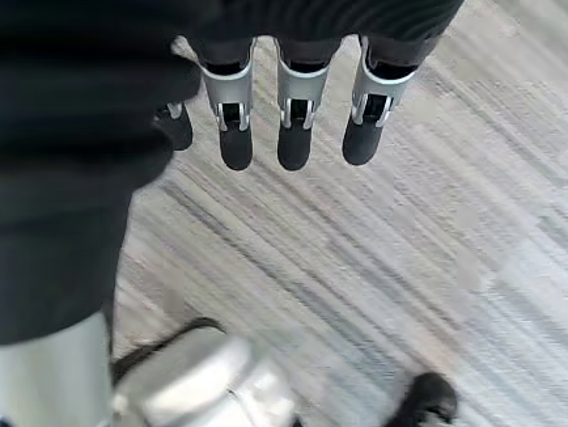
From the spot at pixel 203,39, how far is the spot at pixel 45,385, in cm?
Somewhere around 7.9 cm.

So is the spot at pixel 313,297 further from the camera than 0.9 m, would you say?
Nope

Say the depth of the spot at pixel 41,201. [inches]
The camera is 2.0 in from the spot at pixel 41,201.

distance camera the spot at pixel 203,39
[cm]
Roughly 9.2 cm.

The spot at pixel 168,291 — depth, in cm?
Roughly 55.9 cm.

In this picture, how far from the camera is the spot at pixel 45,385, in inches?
The depth is 2.6 in.

